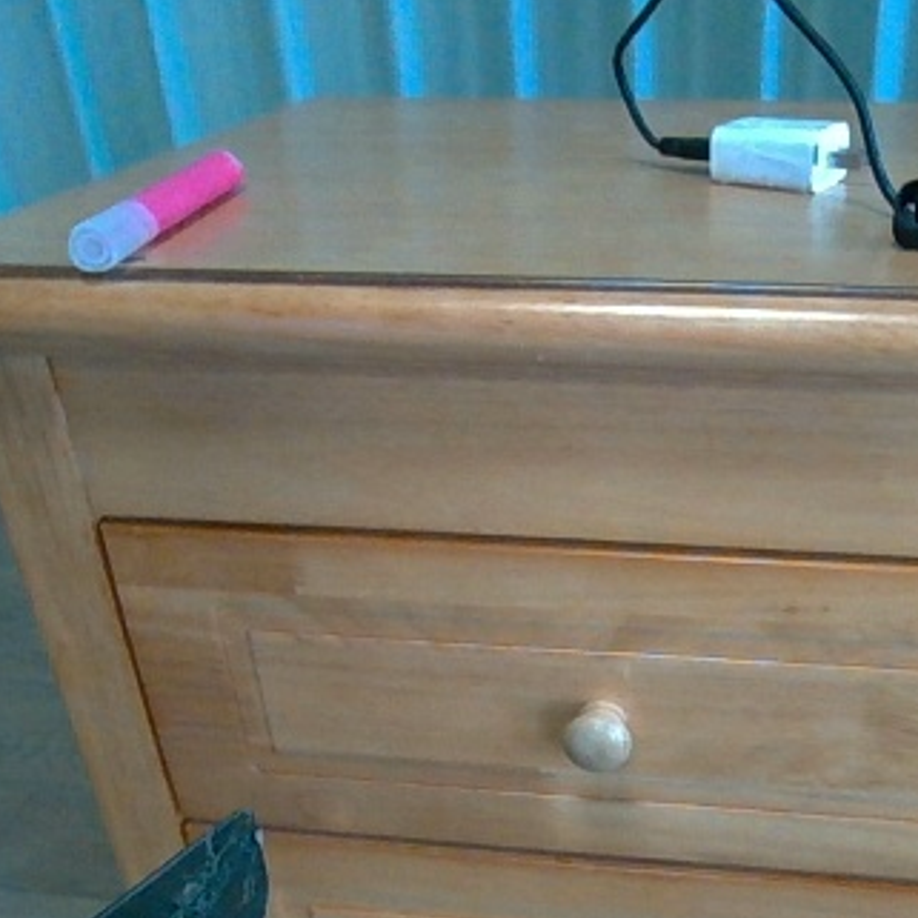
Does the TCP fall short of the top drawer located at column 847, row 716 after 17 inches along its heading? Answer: no
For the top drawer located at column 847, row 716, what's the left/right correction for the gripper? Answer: About 7.5 centimeters to the right.
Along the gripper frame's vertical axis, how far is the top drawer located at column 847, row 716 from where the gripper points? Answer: Go 18.2 centimeters down.
